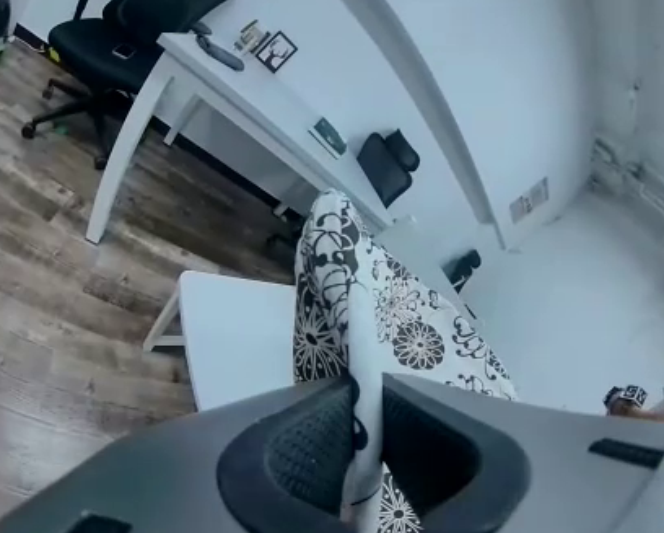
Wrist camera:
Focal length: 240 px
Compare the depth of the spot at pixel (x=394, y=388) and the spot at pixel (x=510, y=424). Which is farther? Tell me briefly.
The spot at pixel (x=394, y=388) lies farther out.
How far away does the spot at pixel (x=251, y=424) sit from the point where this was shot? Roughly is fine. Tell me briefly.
Around 7 cm.
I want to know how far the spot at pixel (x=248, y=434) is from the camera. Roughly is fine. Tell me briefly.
Roughly 6 cm.
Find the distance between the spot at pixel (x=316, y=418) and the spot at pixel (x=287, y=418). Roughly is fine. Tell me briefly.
1 cm or so.
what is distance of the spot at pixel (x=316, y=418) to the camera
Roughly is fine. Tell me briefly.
Around 8 cm.
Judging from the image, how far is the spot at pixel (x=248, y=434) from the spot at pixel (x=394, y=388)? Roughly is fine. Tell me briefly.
approx 5 cm
